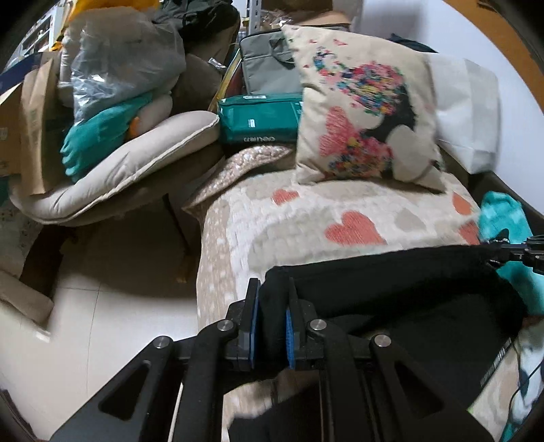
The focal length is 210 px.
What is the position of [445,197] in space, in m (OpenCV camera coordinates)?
(0.418, -0.077, 0.369)

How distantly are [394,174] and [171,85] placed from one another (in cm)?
60.0

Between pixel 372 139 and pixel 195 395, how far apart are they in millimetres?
390

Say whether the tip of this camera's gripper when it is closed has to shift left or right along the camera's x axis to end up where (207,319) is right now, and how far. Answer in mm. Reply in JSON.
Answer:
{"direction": "left", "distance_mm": 86}

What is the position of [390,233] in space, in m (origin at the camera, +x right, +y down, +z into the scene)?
(0.190, 0.007, 0.297)

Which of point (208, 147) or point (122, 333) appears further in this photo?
point (122, 333)

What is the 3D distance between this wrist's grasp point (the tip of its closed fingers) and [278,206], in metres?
0.207

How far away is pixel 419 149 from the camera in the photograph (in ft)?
1.026

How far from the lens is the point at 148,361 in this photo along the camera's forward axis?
0.052 m

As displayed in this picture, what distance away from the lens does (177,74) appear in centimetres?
42.4

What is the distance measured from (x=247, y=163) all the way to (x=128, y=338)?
60.3 centimetres

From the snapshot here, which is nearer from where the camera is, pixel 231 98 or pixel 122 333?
pixel 231 98

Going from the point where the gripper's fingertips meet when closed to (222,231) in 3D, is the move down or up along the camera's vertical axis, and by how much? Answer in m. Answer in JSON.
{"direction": "up", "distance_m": 0.031}

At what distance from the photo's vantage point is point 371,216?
0.322 m

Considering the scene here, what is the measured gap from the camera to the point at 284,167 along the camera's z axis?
40.9cm

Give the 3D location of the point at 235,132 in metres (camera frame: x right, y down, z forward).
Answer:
(-0.068, -0.185, 0.364)

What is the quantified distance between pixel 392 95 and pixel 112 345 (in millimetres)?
958

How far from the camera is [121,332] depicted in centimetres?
46.7

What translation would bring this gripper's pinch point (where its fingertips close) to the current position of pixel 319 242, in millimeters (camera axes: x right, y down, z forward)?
(66, -16, 152)

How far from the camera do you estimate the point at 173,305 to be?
21.77 inches

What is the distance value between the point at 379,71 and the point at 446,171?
0.381 metres

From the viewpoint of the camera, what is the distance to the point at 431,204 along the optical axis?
35.2 cm

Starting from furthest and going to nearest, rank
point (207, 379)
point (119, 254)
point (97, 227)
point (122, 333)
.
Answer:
point (97, 227) > point (119, 254) > point (122, 333) > point (207, 379)

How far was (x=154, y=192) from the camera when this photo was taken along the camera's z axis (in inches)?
12.60

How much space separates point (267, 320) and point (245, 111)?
40.9 centimetres

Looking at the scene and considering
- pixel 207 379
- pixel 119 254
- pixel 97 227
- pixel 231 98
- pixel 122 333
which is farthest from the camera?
pixel 97 227

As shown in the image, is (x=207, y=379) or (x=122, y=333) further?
(x=122, y=333)
